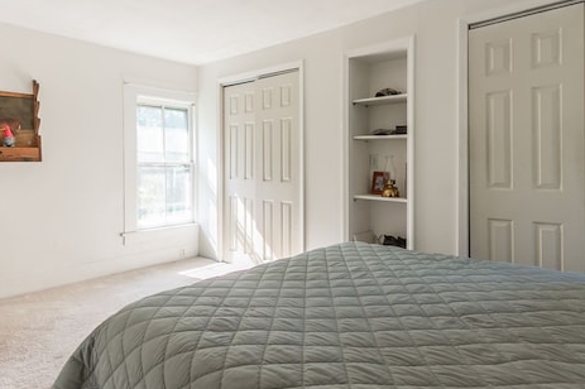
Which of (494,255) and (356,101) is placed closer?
(494,255)

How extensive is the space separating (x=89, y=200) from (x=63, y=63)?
1403 millimetres

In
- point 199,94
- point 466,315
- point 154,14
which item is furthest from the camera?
point 199,94

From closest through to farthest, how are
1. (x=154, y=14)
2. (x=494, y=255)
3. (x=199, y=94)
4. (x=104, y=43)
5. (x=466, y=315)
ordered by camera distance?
(x=466, y=315) → (x=494, y=255) → (x=154, y=14) → (x=104, y=43) → (x=199, y=94)

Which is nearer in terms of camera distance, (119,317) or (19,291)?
(119,317)

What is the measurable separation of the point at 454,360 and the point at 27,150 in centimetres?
387

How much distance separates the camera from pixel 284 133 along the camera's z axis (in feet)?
13.1

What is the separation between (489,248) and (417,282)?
130cm

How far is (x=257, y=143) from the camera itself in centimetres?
432

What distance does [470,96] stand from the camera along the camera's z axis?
2.66 meters

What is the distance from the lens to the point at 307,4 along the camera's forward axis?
9.58 feet

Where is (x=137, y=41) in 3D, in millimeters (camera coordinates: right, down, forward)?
(-1601, -1593, 3882)

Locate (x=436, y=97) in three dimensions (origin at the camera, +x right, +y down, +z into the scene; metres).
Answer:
(1.10, -0.74, 2.81)

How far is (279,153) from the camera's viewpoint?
4.08 metres

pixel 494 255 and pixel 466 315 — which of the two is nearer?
pixel 466 315

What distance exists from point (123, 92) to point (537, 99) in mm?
3979

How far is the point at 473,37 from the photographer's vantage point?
2.61 m

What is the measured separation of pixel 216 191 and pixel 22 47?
2.41 meters

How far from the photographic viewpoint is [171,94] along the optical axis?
4.65 metres

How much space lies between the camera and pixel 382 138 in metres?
3.23

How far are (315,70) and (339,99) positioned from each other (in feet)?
1.39

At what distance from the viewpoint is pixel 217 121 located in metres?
4.67

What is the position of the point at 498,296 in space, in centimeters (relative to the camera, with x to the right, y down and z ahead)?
(81, 40, 150)
